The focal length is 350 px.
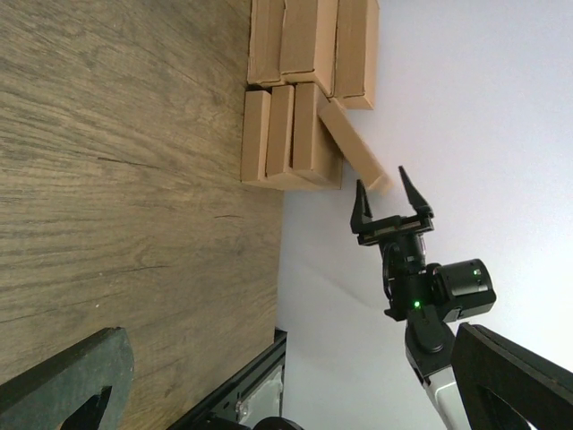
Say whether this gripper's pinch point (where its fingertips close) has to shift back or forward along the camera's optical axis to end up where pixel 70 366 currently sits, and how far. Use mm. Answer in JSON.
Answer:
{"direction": "back", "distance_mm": 25}

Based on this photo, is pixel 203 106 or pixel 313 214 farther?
pixel 313 214

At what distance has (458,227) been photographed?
63.8cm

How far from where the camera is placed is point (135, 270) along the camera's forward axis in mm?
346

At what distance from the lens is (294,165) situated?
1.704ft

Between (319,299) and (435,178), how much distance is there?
0.331 meters

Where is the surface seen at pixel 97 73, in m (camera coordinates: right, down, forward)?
(-0.162, -0.121, 0.291)

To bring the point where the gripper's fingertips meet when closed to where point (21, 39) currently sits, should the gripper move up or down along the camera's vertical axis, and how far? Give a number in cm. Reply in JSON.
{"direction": "up", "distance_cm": 15.6}

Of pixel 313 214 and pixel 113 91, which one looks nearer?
pixel 113 91

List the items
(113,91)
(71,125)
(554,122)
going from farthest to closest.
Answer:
(554,122) > (113,91) > (71,125)

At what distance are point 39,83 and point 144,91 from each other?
0.103 metres

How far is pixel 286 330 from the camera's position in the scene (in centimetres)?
75.6

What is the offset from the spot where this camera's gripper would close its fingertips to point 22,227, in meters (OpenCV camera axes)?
(-0.190, -0.028, 0.150)

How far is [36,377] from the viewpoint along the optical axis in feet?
0.212

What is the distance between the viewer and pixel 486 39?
2.020 ft

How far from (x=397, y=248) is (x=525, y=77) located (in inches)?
15.65

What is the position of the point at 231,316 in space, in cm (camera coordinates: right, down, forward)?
(-8.9, 14.9, 53.1)

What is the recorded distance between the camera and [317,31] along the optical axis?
0.493 meters

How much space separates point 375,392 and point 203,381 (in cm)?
38.6

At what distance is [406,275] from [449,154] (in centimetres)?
29.0

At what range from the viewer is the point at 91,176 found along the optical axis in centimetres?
29.4

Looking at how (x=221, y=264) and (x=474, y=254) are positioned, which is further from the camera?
(x=474, y=254)

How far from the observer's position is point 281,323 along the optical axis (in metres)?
0.760

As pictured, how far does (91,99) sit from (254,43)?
304 mm

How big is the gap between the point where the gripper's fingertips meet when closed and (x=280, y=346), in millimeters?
668

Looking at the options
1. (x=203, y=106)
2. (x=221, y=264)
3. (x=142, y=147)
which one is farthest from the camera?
(x=221, y=264)

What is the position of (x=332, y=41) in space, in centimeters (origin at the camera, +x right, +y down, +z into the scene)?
(6.8, -28.3, 56.0)
